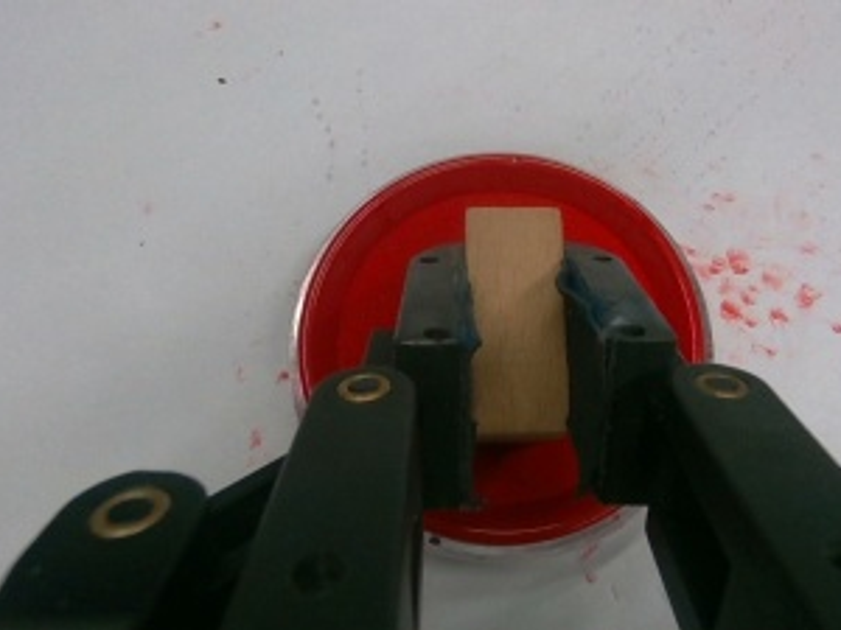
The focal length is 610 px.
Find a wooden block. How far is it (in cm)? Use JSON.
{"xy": [514, 233], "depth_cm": 10.2}
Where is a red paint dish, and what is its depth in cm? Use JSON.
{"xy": [407, 219], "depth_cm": 12.3}
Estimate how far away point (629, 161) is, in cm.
14.1
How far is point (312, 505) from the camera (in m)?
0.059
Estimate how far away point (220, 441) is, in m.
0.123
